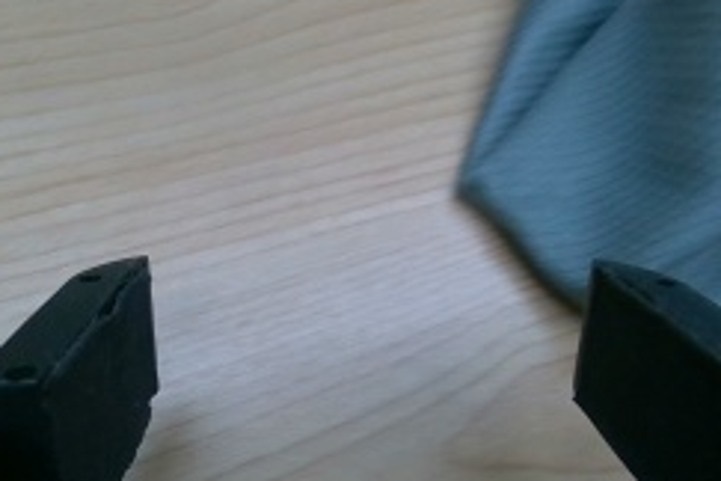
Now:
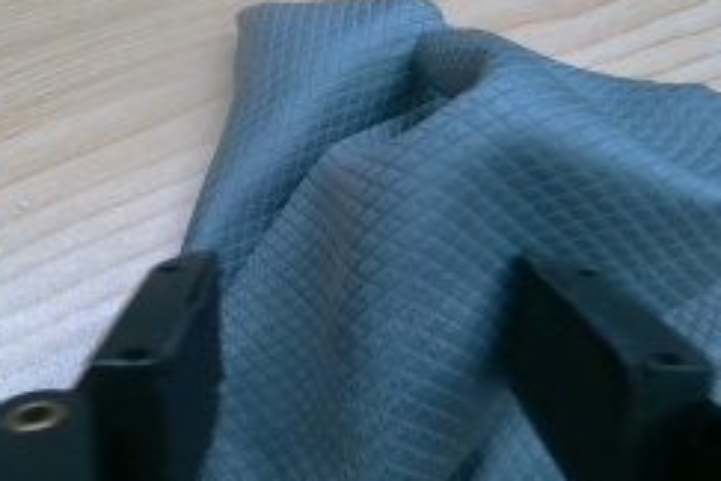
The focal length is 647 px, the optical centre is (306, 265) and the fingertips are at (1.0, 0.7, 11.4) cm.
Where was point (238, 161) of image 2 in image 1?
[549, 3]
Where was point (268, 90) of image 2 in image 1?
out of view
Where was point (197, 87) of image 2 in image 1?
out of view
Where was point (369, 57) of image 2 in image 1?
out of view
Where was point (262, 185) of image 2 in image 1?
[570, 20]
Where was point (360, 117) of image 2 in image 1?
out of view
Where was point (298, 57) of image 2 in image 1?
out of view
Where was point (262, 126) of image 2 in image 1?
out of view
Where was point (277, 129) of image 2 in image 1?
out of view
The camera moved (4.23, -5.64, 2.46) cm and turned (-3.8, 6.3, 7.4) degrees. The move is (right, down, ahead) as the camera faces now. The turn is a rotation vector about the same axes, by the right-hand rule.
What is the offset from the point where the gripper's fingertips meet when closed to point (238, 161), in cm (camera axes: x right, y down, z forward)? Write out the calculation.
In image 1: (549, 3)
Lens distortion: small
Without the rotation = (549, 3) rotated by (3.8, -6.3, -7.4) degrees = (439, -64)
Parallax in y = -64 − 161 = -225 px
Pixels from centre = -64 − 265 = -329 px
Depth = (focal length × move down − pixels from centre × move ahead) ÷ parallax = (647 × (-5.64) − (-329) × 2.46) ÷ (-225) = (-3649.08 − (-809.34)) ÷ (-225) = -2839.74 ÷ (-225) = 12.6 cm
Right of the camera = (x − centre x) × depth ÷ focal length = (238 − 306) × 12.6 ÷ 647 = -1.3 cm
Down from the camera = (y − centre y) × depth ÷ focal length = (161 − 265) × 12.6 ÷ 647 = -2.0 cm
Offset = (right, down, depth) − fingertips = (-1.3, -2.0, 12.6) − (1.0, 0.7, 11.4) = (-2.3, -2.7, 1.2) cm
Between the fingers? no
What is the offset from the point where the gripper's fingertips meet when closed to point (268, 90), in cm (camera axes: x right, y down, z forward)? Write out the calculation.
In image 1: out of view, so can't triangulate
Estimated depth ≈ 13.0 cm
Right of the camera = (x − centre x) × depth ÷ focal length = (268 − 306) × 13.0 ÷ 647 = -0.8 cm
Down from the camera = (y − centre y) × depth ÷ focal length = (90 − 265) × 13.0 ÷ 647 = -3.5 cm
Offset = (right, down, depth) − fingertips = (-0.8, -3.5, 13.0) − (1.0, 0.7, 11.4) = (-1.8, -4.2, 1.6) cm
Between the fingers? no
